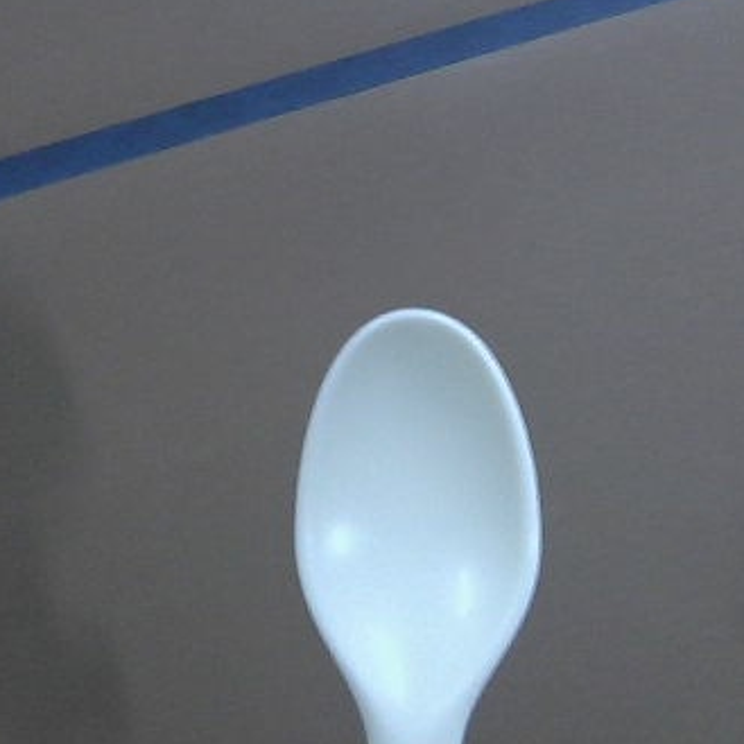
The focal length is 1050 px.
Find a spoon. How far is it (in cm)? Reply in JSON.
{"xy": [419, 534], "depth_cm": 16.0}
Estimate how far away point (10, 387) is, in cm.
26.9
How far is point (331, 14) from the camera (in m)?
0.30
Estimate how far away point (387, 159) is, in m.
0.29
